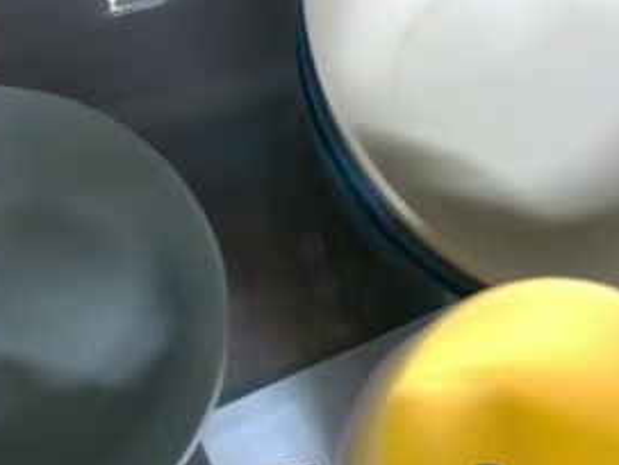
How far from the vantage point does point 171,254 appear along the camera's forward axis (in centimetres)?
21.6

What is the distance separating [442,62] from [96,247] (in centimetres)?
12.9

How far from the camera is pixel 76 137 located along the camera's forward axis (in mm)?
207

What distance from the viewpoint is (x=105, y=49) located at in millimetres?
269

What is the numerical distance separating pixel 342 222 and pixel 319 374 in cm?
5.4

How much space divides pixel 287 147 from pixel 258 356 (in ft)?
0.245

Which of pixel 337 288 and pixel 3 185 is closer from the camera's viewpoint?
pixel 3 185

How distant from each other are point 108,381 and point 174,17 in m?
0.132

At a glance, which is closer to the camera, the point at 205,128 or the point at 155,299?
the point at 155,299

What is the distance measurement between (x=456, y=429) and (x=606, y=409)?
31 mm

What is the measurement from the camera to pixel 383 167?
0.788ft

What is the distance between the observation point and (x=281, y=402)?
24.6 cm

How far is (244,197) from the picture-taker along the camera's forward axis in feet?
0.858

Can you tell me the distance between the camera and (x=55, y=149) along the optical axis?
213 millimetres

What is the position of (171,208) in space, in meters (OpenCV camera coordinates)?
(-0.036, -0.006, 0.202)

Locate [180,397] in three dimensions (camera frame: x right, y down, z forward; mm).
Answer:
(-35, 45, 206)

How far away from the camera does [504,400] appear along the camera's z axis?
0.146 meters

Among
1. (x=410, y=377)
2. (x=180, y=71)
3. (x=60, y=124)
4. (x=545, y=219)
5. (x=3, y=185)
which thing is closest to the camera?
(x=410, y=377)

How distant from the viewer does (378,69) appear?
9.66 inches

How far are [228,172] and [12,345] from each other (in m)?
0.089

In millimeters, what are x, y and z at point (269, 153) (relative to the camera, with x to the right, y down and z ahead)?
(-14, -28, 266)

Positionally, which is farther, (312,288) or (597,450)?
(312,288)

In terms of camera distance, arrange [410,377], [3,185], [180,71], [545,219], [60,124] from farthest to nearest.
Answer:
[180,71] → [545,219] → [3,185] → [60,124] → [410,377]
